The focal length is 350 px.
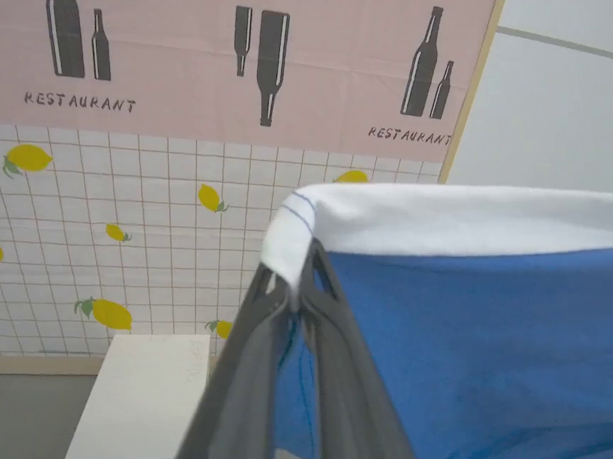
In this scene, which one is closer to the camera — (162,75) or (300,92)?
(162,75)

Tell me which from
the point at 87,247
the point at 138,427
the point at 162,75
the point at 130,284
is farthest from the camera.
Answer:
the point at 130,284

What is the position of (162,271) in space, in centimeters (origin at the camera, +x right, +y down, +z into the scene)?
(-30.5, 8.7, 71.0)

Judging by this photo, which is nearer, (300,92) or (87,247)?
(300,92)

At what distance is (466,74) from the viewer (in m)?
0.649

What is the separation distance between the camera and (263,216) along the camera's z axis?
696 mm

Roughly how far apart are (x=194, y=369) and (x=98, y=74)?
1.940ft

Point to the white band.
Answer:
(504, 218)

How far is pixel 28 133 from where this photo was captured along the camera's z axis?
0.533 m

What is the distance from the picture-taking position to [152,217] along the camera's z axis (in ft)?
2.130

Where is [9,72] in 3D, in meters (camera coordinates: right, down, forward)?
(-0.458, -0.244, 0.486)

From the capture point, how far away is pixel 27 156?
549 millimetres

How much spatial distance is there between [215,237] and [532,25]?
2.859 ft

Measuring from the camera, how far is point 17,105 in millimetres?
509

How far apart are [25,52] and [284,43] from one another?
398 mm

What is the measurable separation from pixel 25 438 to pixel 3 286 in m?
0.322

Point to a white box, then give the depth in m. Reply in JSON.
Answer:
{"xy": [141, 397], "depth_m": 0.651}

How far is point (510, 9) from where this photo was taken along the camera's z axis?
2.569ft

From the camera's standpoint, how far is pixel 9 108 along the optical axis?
509 millimetres
